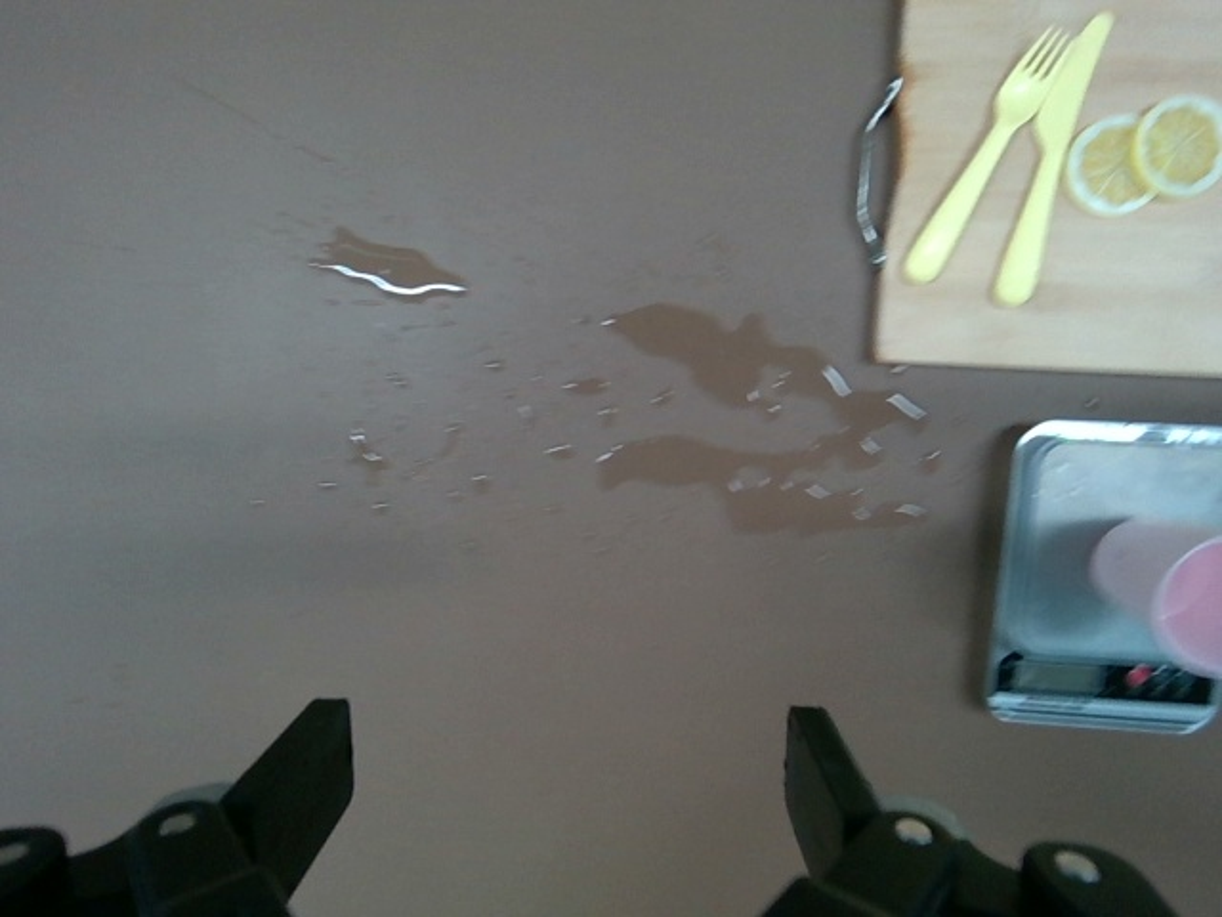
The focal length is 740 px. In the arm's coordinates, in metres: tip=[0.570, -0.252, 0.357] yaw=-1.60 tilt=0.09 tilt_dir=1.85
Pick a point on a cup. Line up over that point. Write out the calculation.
Cup: at (1156, 568)
Going straight down, the gripper lands at: (648, 495)
Error right in the picture ≈ 0.276 m
Error up in the picture ≈ -0.022 m
Picture right, in the arm's axes = (cos(yaw), sin(yaw)) = (cos(-1.60), sin(-1.60)) = (-0.029, -1.000)
Picture up, in the arm's axes = (-sin(yaw), cos(yaw)) = (1.000, -0.029)
Move = error right * picture right + error up * picture up = 0.276 * (-0.029, -1.000) + (-0.022) * (1.000, -0.029) = (-0.030, -0.275) m
Goal = tip + move = (0.570, -0.252) + (-0.030, -0.275) = (0.540, -0.527) m
Length of the move = sqrt((-0.030)^2 + (-0.275)^2) = 0.277 m
Lined up already (within 0.02 m)? 0.277 >= 0.02, so no
